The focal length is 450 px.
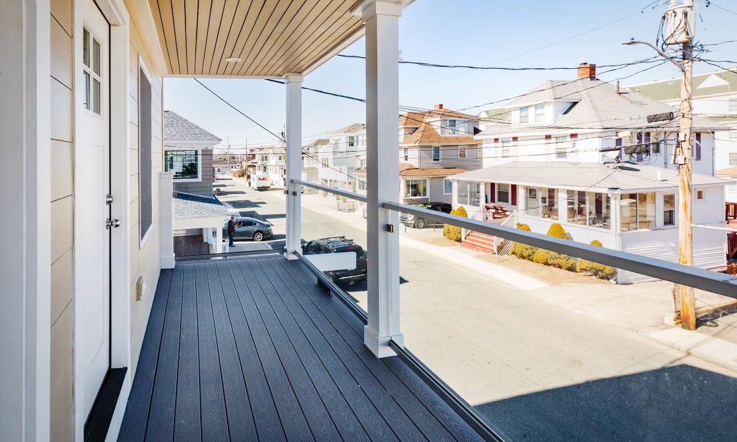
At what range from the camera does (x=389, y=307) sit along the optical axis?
9.00ft

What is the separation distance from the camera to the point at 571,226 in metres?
11.0

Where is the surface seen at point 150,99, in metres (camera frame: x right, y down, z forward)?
(-1.84, -1.02, 3.77)

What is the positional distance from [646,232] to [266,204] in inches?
453

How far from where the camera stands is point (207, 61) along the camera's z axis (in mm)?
4930

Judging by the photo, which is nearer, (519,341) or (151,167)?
(519,341)

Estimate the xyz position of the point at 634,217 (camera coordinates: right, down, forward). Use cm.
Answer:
(489, -6, 822)

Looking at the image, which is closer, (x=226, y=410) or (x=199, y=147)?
(x=226, y=410)

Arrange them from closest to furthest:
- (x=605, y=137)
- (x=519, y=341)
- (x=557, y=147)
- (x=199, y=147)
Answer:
(x=519, y=341)
(x=199, y=147)
(x=605, y=137)
(x=557, y=147)

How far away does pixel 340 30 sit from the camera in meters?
3.60

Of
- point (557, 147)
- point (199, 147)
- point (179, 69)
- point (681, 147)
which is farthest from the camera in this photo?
point (557, 147)

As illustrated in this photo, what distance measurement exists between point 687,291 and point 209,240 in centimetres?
877

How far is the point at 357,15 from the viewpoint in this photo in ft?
10.2

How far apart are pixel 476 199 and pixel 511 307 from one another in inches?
590

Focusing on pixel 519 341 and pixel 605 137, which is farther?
pixel 605 137

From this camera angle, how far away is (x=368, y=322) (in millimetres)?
2916

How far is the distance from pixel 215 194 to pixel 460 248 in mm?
11717

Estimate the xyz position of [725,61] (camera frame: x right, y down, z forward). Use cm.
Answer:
(606, -272, 761)

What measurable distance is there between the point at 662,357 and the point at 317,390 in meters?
1.67

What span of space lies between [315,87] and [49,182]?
95.1 ft

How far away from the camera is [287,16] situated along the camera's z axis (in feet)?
10.6

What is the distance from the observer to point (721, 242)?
582cm

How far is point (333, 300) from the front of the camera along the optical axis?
393 cm
